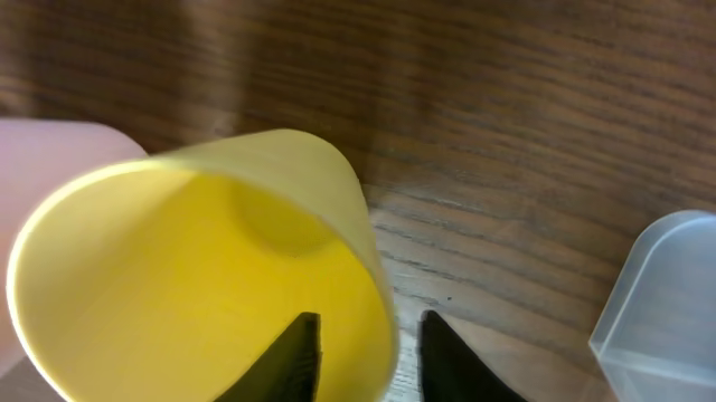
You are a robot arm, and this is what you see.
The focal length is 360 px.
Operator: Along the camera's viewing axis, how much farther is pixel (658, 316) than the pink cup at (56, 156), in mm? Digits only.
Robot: 36
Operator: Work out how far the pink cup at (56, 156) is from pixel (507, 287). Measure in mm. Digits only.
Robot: 177
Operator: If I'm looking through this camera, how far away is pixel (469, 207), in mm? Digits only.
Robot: 148
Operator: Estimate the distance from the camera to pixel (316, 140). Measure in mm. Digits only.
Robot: 140
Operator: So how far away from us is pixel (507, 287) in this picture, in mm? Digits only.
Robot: 158
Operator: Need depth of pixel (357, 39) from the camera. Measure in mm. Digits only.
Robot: 133
